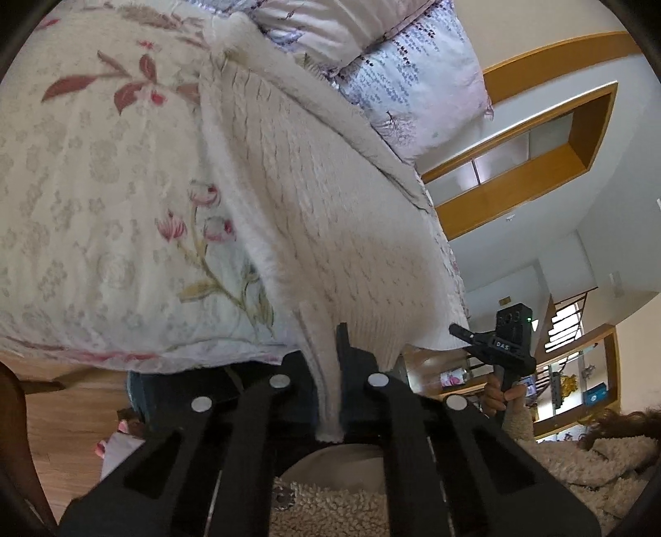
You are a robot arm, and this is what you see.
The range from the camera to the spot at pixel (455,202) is 181.2 cm.
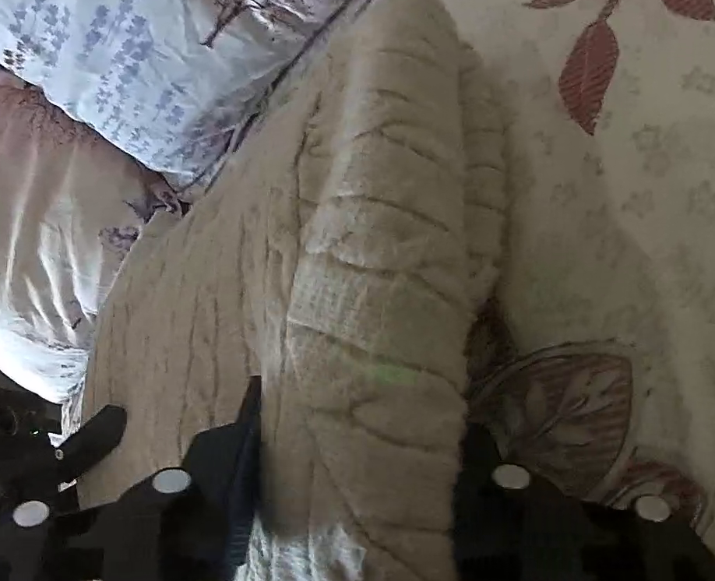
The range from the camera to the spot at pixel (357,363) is 8.1 cm.
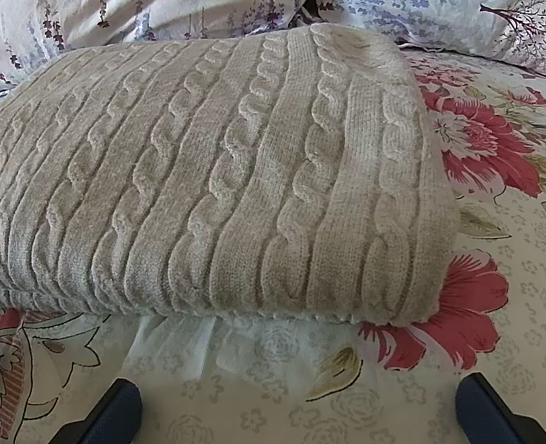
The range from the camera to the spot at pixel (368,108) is 13.0 cm.
